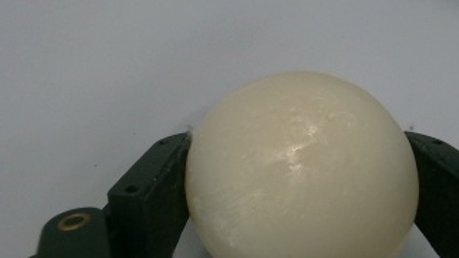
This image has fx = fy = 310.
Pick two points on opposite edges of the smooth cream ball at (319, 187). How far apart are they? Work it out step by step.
Actual span: about 5.9 cm
Endpoints: (186, 187), (416, 187)
Apparent span = 416 - 186 = 230 px
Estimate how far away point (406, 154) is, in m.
0.08
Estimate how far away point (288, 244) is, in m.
0.07
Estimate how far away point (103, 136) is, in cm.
12.5
